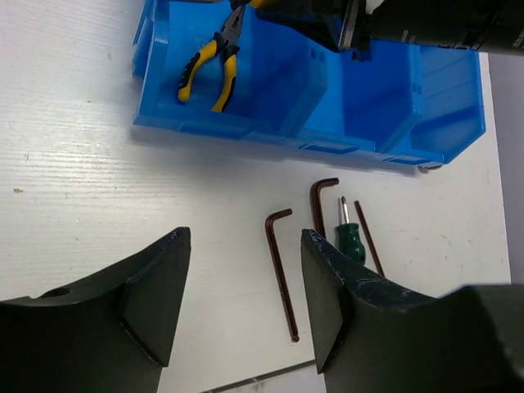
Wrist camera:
### Which side of the image has the blue bin near (404, 106) in it, right or left?
(1) left
(2) right
(2) right

### Which way, right or left, is the wrong direction to pan the camera to centre the blue bin near (404, 106)?
(1) right
(2) left
(2) left

